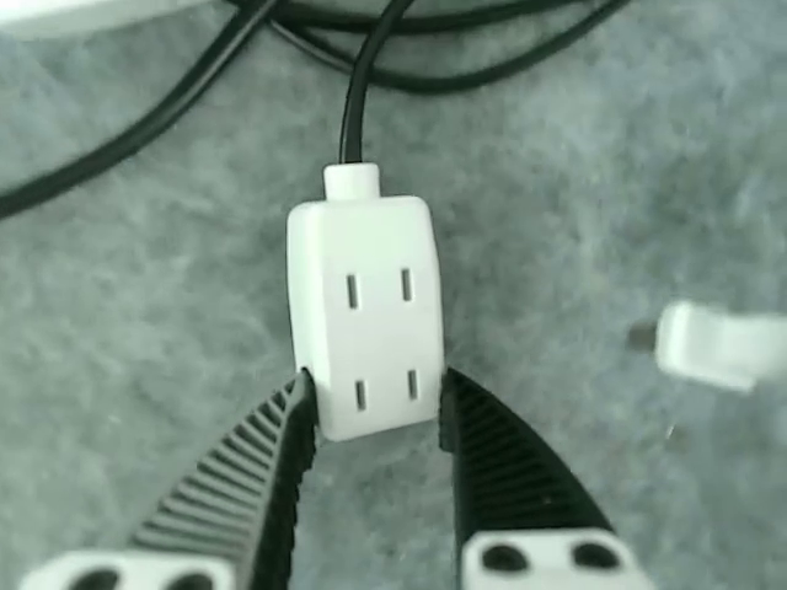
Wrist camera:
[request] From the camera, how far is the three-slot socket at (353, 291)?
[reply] 11.0 centimeters.
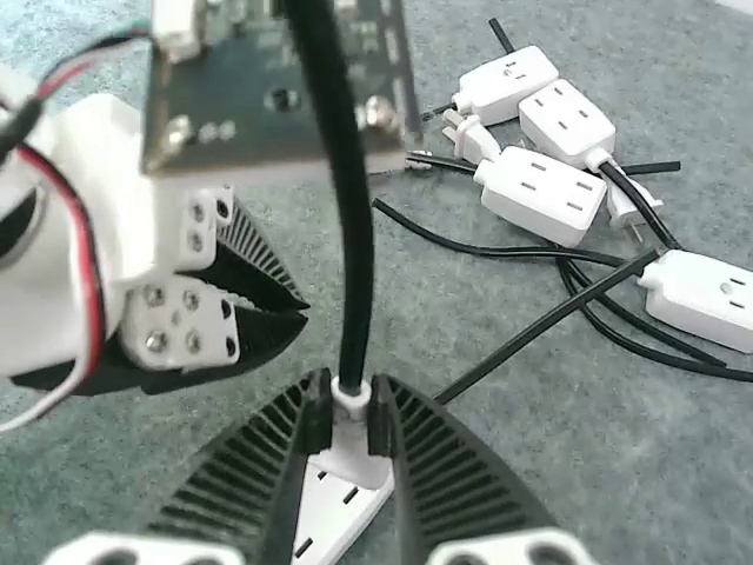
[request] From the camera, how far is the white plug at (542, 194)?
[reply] 23.4 centimeters.
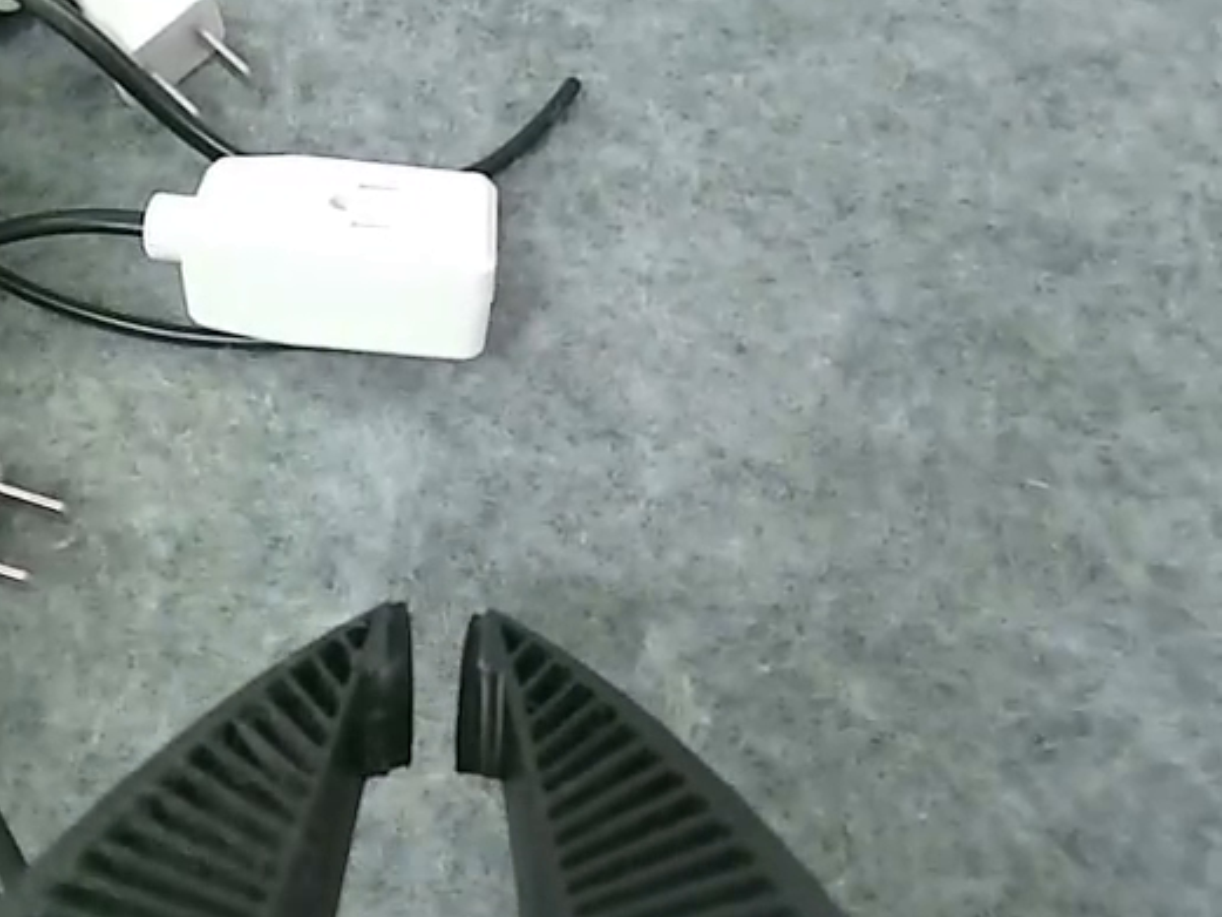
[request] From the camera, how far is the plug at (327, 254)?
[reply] 16.8 centimeters.
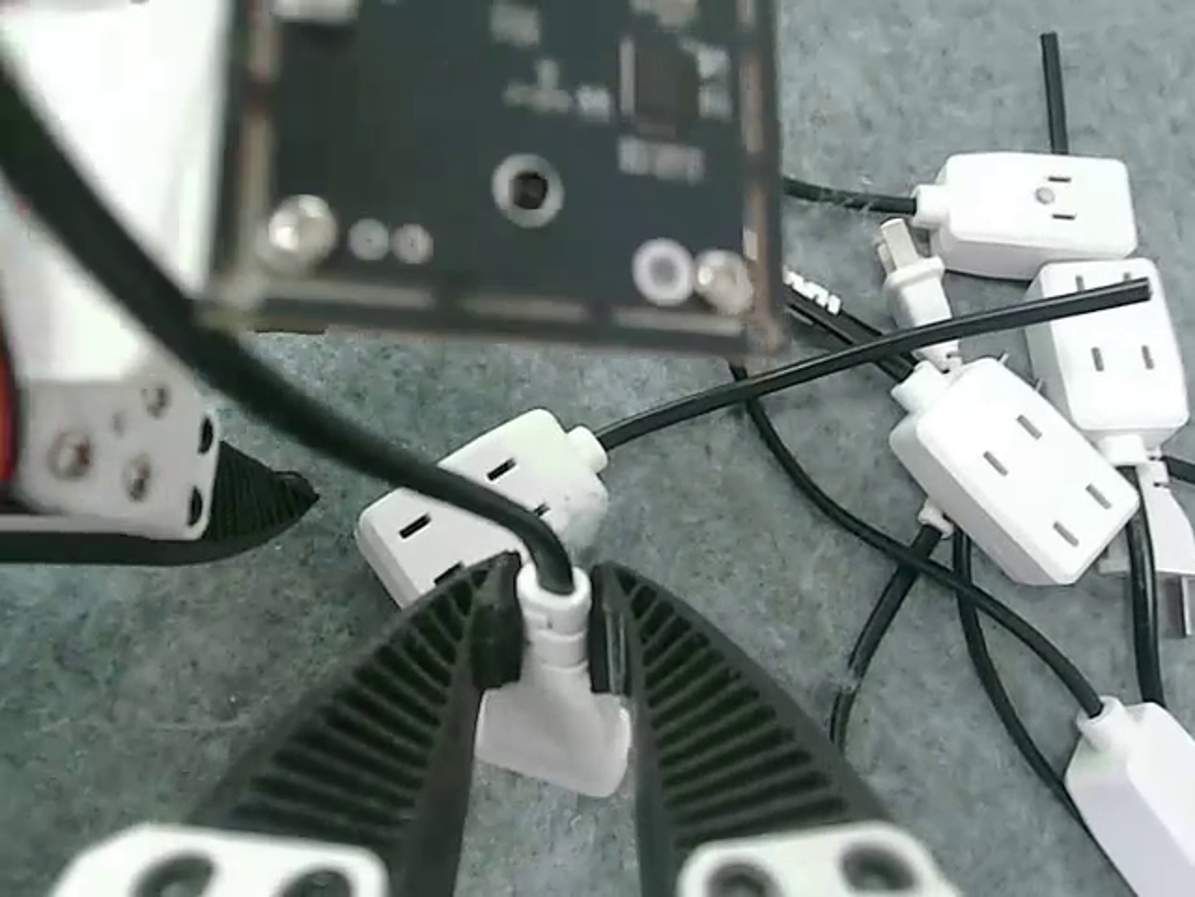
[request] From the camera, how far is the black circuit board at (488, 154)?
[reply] 5.6 centimeters.
